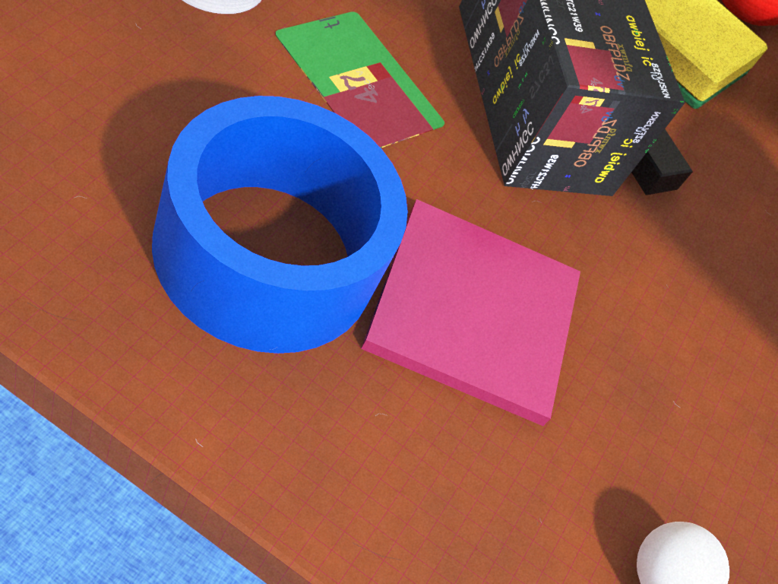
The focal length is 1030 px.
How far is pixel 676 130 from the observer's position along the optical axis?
591mm

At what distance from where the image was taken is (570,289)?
488 millimetres

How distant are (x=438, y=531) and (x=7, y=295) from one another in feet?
0.63

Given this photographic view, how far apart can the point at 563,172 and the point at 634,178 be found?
2.34 inches

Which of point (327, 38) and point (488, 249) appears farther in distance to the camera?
point (327, 38)

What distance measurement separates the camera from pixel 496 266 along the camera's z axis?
481 mm

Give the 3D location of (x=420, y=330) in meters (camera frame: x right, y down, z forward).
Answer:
(0.014, 0.017, 0.447)

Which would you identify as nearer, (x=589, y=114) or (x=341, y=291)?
(x=341, y=291)

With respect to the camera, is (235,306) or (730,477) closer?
(235,306)

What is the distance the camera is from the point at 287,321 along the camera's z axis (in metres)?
0.41

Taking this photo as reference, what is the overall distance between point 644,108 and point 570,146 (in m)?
0.04

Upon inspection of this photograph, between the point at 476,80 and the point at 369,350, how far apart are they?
19.3 centimetres

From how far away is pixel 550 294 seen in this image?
0.48 meters

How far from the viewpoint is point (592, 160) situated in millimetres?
514

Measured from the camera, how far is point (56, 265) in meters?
0.42

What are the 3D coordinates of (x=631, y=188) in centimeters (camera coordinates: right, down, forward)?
(13.0, -5.5, 55.2)

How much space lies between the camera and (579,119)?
19.12 inches

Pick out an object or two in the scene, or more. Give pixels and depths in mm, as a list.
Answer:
- card (359,78): 532 mm
